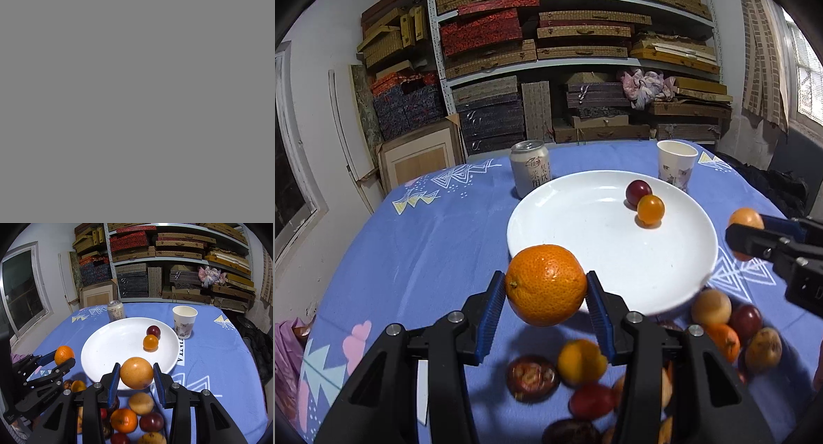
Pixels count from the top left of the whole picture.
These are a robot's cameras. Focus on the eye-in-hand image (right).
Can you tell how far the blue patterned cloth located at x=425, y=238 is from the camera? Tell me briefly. Somewhere near 305 millimetres.
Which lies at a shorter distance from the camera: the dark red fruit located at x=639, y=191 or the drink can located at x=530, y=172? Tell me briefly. It looks like the dark red fruit is nearer.
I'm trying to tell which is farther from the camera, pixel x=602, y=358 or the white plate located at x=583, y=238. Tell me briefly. I'd go with the white plate located at x=583, y=238.
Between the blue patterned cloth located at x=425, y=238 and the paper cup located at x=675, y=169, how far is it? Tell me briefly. Estimated: 411 millimetres.
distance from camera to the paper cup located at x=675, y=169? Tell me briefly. Maybe 286 millimetres.
